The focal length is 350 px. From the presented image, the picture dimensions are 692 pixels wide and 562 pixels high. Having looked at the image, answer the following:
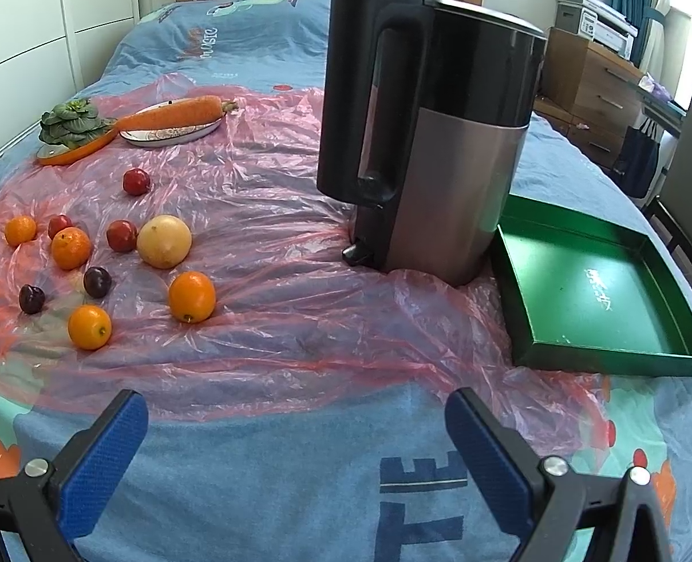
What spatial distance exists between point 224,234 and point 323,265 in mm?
104

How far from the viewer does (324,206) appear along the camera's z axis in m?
0.367

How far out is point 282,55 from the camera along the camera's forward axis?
927 millimetres

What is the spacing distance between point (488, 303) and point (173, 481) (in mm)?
279

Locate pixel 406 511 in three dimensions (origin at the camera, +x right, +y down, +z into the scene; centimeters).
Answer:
(4.1, 13.9, 17.9)

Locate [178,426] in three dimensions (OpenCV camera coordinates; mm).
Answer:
(-105, 94, 195)

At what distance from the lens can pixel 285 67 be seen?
2.708 ft

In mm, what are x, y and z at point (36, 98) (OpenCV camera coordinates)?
(-1111, -708, 788)

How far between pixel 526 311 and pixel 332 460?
7.14 inches

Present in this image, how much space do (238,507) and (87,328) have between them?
0.582ft

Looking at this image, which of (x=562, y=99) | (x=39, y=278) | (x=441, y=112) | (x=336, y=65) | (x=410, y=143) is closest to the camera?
(x=336, y=65)

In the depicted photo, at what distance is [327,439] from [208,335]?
4.53 inches

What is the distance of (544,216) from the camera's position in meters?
0.395

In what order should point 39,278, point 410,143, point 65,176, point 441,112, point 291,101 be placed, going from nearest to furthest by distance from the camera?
point 441,112
point 410,143
point 39,278
point 65,176
point 291,101

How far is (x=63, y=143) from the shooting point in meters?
0.437

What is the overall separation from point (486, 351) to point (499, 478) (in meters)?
0.191

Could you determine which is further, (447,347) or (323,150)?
(447,347)

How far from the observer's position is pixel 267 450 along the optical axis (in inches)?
7.67

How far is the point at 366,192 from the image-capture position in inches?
9.58

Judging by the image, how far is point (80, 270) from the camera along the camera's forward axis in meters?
0.282

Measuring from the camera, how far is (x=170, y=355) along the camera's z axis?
228mm

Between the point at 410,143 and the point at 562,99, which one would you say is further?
the point at 562,99

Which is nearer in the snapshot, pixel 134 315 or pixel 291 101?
pixel 134 315
